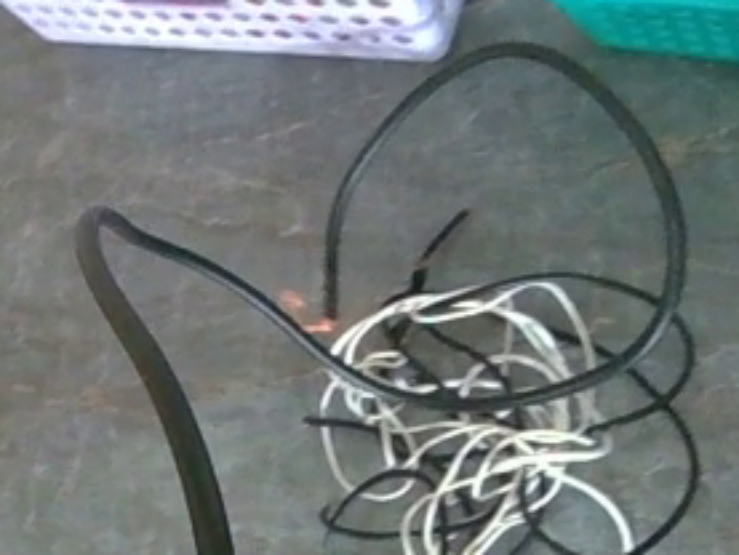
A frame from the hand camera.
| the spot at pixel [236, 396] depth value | 0.454 meters |
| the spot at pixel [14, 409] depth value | 0.491 meters |
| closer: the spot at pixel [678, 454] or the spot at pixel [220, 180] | The spot at pixel [678, 454] |
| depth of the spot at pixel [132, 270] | 0.497 meters |
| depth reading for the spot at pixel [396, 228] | 0.457 meters |
